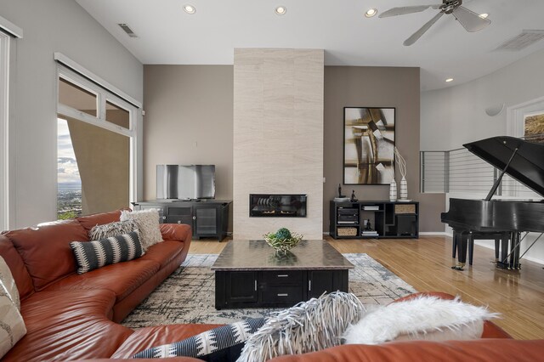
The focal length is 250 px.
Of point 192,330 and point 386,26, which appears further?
point 386,26

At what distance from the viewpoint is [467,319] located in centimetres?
62

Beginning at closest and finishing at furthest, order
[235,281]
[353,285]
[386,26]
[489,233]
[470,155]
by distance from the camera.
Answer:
1. [235,281]
2. [353,285]
3. [489,233]
4. [386,26]
5. [470,155]

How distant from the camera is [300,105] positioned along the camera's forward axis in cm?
456

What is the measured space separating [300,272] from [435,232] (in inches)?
179

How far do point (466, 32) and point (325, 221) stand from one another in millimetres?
3910

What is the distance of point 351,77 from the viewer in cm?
521

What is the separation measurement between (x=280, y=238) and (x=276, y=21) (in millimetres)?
3221

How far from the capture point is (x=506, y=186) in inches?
179

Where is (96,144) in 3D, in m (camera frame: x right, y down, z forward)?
(-2.72, -0.57, 3.85)

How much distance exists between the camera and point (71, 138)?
3.30 metres

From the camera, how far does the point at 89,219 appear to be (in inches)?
95.8

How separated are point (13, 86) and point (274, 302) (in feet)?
10.6

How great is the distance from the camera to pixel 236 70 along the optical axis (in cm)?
453

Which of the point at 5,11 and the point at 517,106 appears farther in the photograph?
the point at 517,106

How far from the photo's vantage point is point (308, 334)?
2.04 ft

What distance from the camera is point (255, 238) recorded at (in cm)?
460

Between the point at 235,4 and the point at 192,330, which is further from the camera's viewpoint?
the point at 235,4

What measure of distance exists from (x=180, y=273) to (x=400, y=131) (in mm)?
4905

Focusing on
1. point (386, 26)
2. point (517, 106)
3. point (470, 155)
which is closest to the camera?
point (386, 26)

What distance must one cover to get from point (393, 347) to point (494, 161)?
3.49 m

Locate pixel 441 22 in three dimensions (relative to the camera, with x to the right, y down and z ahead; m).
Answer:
(2.50, -2.33, 3.66)

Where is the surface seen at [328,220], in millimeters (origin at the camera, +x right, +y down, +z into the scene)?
(1174, 821, 5168)
